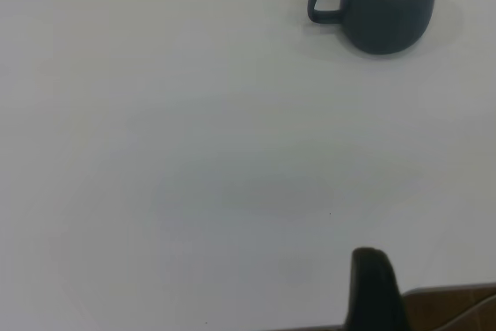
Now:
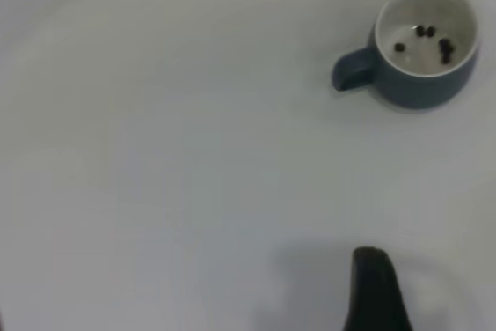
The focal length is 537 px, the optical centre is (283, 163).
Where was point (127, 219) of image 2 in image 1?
[85, 78]
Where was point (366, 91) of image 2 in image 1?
[334, 34]
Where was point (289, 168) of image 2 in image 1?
[248, 73]
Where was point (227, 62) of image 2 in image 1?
out of view
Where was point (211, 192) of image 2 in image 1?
[171, 75]
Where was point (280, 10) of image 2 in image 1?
out of view
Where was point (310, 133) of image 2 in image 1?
[274, 51]
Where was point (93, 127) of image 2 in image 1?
[85, 2]
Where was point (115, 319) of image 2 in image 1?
[40, 156]
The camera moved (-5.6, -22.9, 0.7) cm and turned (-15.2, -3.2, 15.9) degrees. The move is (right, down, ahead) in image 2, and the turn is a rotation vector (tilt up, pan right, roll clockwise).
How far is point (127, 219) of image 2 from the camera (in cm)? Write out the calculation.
In image 1: (85, 78)
Lens distortion: small
Without the rotation = (85, 78) rotated by (15.2, 3.2, -15.9) degrees = (70, -14)
Disparity in y = -14 - 219 = -233 px
Pixels from centre = -14 - 163 = -177 px
Depth = (focal length · move down - pixels from centre · move ahead) / disparity = (537 · (-22.9) - (-177) · 0.7) / (-233) = (-12297.3 - (-123.9)) / (-233) = -12173.4 / (-233) = 52.2 cm
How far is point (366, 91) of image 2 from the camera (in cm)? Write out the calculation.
In image 1: (334, 34)
Lens distortion: small
Without the rotation = (334, 34) rotated by (15.2, 3.2, -15.9) degrees = (309, -146)
Disparity in y = -146 - 91 = -237 px
Pixels from centre = -146 - 163 = -309 px
Depth = (focal length · move down - pixels from centre · move ahead) / disparity = (537 · (-22.9) - (-309) · 0.7) / (-237) = (-12297.3 - (-216.3)) / (-237) = -12081 / (-237) = 51.0 cm
